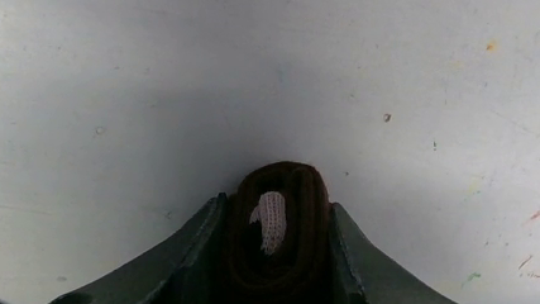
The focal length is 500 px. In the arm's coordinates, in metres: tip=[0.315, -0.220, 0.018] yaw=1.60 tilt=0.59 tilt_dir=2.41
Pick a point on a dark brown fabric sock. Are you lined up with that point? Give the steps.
Dark brown fabric sock: at (276, 295)
Where the gripper would land: (278, 211)
Offset right in the picture ~ -0.010 m
Offset up in the picture ~ -0.008 m
Picture right, in the arm's axes = (cos(yaw), sin(yaw)) = (cos(1.60), sin(1.60)) = (-0.029, 1.000)
Picture up, in the arm's axes = (-sin(yaw), cos(yaw)) = (-1.000, -0.029)
Move = offset right * picture right + offset up * picture up = -0.010 * (-0.029, 1.000) + (-0.008) * (-1.000, -0.029) = (0.008, -0.010) m
Goal = tip + move = (0.315, -0.220) + (0.008, -0.010) = (0.323, -0.230) m
Distance to move = sqrt(0.008**2 + (-0.010)**2) = 0.013 m
Lined up (within 0.02 m)? 0.013 < 0.02, so yes
